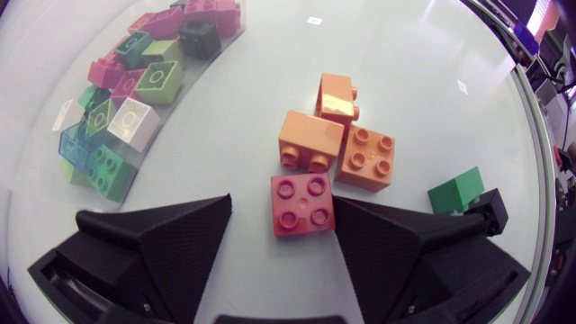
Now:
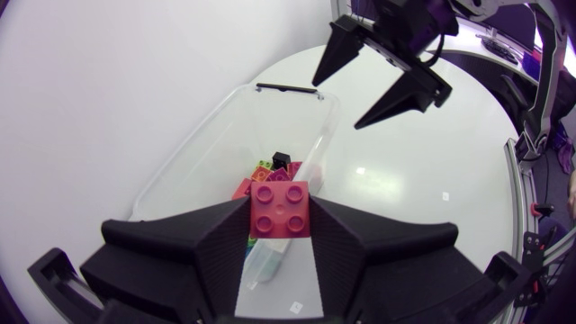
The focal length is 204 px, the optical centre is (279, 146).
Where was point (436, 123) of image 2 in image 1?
[428, 11]
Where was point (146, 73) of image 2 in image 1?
out of view
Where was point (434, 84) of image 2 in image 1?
moved
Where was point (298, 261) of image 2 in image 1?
[168, 168]
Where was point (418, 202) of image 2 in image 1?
[424, 79]
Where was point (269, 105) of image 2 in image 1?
out of view
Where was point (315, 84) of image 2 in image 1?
out of view
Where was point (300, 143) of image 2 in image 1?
out of view
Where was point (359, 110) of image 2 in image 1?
out of view
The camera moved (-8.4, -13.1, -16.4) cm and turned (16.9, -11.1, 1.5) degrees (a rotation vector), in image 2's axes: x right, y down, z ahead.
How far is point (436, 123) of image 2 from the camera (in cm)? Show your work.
In image 1: (428, 11)
Lens distortion: too large to triangulate
Depth ≈ 41.6 cm
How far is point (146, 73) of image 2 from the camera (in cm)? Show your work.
In image 1: out of view, so can't triangulate
Depth ≈ 40.7 cm
